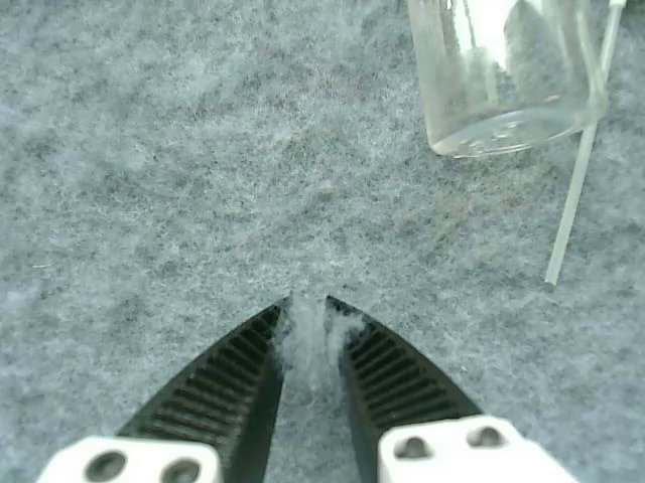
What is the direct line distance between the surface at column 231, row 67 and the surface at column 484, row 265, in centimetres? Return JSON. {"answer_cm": 9.9}
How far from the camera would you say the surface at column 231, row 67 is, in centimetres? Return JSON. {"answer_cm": 14.5}
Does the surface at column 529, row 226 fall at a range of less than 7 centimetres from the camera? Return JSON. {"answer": false}
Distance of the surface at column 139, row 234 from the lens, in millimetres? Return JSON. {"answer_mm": 143}
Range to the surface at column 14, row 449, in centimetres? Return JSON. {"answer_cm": 14.2}
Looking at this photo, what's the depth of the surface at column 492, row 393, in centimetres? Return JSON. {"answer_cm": 13.0}
